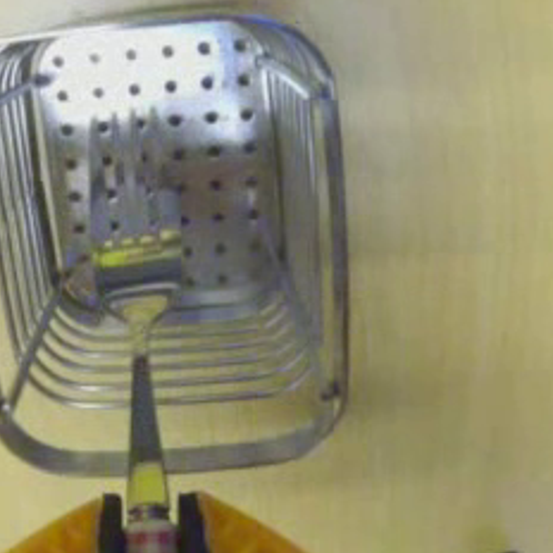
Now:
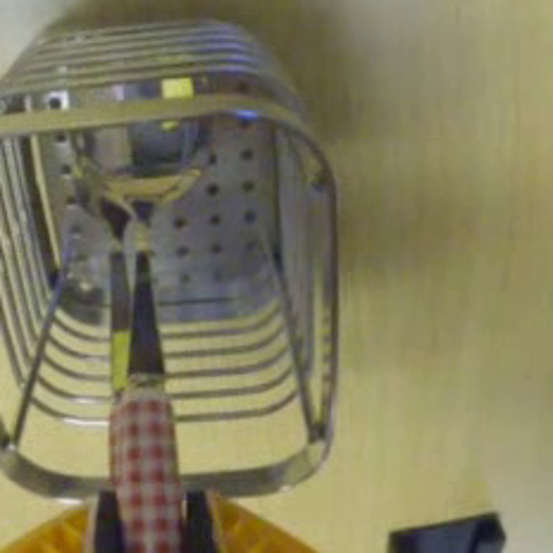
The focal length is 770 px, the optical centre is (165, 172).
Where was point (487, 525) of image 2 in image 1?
out of view
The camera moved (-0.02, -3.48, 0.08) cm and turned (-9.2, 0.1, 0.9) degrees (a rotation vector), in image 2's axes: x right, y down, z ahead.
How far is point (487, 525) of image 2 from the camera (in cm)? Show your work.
Match in image 1: out of view, so can't triangulate
Depth by eye ≈ 29.0 cm
